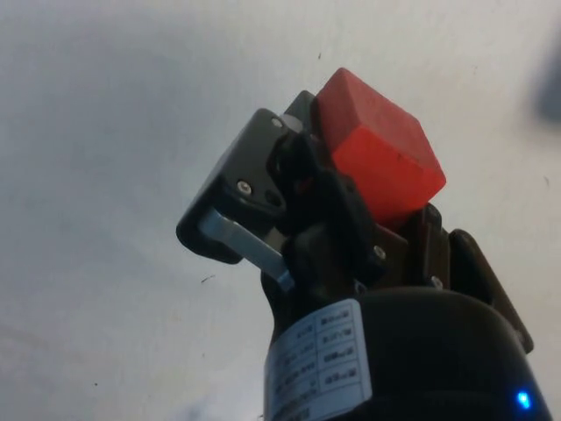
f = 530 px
Report the point-to-point distance between pixel (164, 306) and pixel (60, 233).
a: 6.4cm
b: 13.1cm
b
Tell me the distance from the viewpoint to pixel (458, 61).
a: 59.6cm
b: 41.3cm
b
Where along the depth axis is pixel (164, 306), counting from the camera?
a: 55.1cm
b: 120.1cm
a
hey which is further back, pixel (60, 233) or pixel (165, 110)
a: pixel (60, 233)
b: pixel (165, 110)
a
